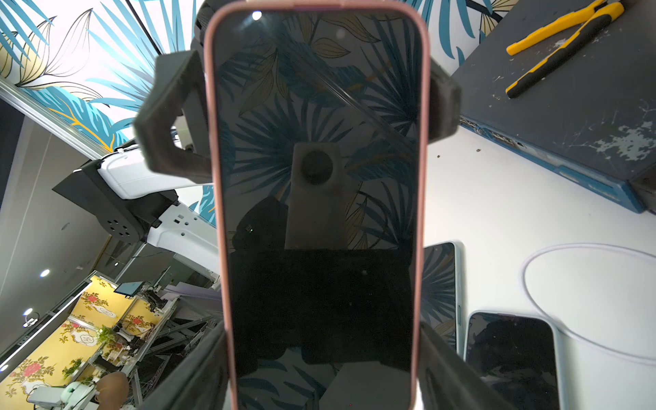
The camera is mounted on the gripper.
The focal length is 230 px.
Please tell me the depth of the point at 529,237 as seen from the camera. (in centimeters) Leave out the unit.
26.4
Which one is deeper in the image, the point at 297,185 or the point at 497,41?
point at 497,41
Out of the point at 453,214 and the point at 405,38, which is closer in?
point at 405,38
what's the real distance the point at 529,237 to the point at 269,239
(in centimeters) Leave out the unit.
31.6
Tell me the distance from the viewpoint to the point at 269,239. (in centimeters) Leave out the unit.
8.1
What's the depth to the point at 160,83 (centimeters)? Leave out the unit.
7.8
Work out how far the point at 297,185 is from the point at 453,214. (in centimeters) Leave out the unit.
36.2
